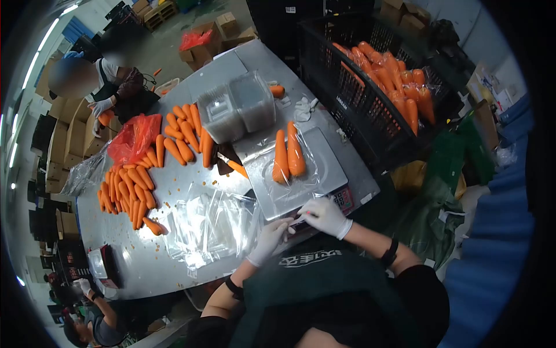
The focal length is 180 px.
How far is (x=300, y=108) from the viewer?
72.0cm

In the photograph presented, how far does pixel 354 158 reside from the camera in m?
0.65

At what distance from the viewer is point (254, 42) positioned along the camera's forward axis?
92.5cm

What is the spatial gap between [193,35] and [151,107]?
132.0cm

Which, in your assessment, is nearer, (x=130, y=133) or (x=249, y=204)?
(x=249, y=204)

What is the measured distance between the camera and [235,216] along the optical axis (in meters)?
0.68

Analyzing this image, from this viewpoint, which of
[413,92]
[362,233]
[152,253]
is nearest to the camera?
[362,233]

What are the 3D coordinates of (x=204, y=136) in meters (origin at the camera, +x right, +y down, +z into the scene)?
(-0.287, -0.159, 0.750)

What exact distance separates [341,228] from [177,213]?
68.9cm

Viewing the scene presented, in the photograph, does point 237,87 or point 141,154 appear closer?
point 237,87

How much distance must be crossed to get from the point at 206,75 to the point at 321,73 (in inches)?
21.80

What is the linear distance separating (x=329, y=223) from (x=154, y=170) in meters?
0.89

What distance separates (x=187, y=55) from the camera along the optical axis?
1547mm

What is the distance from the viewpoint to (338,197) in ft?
1.87

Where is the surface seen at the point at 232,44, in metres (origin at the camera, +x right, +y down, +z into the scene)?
(-0.407, -1.454, 1.619)

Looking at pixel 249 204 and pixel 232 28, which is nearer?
pixel 249 204

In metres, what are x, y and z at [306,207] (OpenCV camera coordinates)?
(0.102, 0.095, 0.464)

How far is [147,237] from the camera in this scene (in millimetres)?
748

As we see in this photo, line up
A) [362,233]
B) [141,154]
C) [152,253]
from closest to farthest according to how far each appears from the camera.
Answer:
[362,233]
[152,253]
[141,154]

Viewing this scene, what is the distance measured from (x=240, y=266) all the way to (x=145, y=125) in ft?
2.85

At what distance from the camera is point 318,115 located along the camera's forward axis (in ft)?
2.36

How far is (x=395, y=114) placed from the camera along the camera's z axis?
0.35 meters

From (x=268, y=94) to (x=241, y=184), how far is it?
36.3cm
